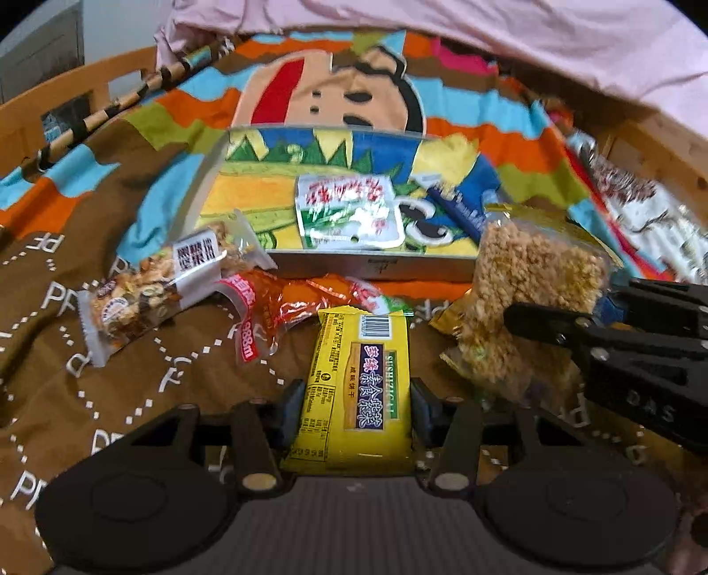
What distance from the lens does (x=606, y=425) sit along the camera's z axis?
17.7cm

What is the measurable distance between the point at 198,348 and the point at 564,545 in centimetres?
20.9

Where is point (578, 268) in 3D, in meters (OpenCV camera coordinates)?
(0.106, -0.018, 0.129)

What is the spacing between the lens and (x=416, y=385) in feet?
0.442

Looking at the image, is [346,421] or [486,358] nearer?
[346,421]

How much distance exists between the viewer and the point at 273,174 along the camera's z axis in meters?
0.371

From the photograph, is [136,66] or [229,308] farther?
[136,66]

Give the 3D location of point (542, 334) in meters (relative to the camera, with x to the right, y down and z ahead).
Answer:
(0.088, 0.013, 0.136)

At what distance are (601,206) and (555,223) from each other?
34.8cm

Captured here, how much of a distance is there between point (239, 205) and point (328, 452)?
293 mm

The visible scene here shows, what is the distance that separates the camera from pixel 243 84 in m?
0.425

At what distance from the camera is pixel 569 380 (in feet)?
0.473

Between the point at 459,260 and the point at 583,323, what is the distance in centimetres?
16.2

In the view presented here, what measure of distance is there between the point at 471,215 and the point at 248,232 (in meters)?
0.243

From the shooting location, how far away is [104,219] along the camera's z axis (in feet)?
0.726

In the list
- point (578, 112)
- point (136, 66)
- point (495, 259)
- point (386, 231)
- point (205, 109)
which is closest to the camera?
point (495, 259)

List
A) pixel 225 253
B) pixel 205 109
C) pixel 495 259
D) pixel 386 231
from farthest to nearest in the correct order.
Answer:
pixel 205 109
pixel 386 231
pixel 225 253
pixel 495 259

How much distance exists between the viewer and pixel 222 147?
1.215 ft

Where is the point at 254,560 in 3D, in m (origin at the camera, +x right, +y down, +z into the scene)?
(-0.016, 0.040, 0.039)

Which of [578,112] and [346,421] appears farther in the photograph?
[578,112]

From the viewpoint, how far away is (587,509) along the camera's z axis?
0.133 feet

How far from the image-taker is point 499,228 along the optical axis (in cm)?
15.9

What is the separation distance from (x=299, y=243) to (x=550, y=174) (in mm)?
411
